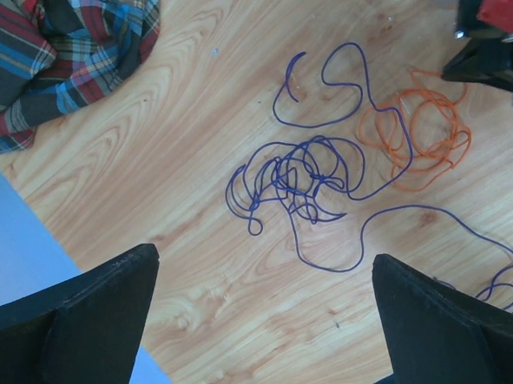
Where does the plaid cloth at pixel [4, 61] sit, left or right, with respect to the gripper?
left
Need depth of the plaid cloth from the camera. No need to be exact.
346 mm
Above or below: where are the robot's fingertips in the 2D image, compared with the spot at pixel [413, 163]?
below
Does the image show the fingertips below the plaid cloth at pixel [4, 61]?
yes
